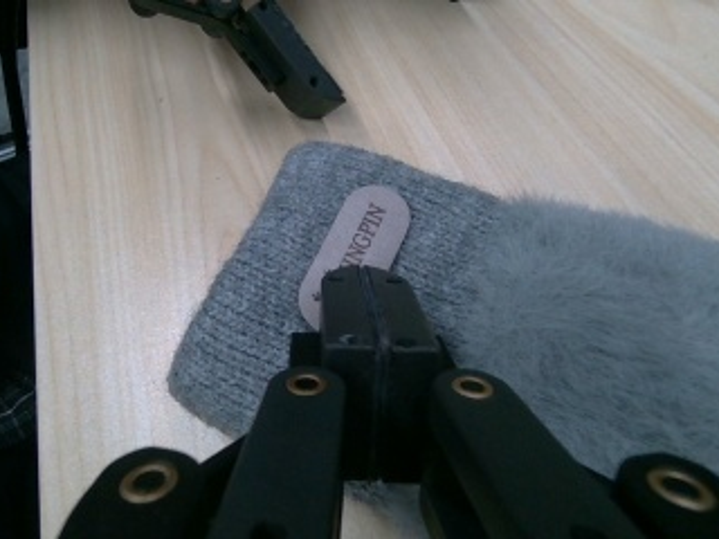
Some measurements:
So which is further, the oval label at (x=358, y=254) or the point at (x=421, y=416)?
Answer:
the oval label at (x=358, y=254)
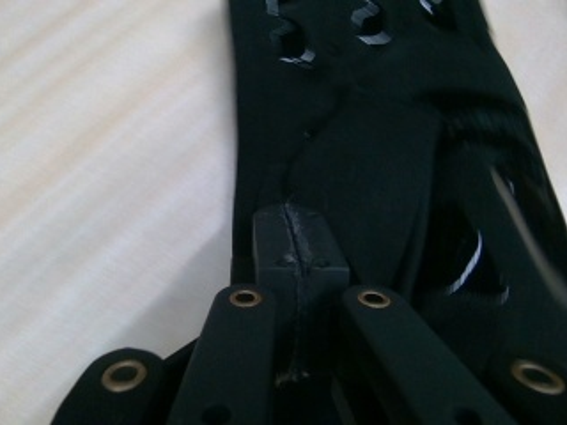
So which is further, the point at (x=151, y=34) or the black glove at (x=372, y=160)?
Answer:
the point at (x=151, y=34)
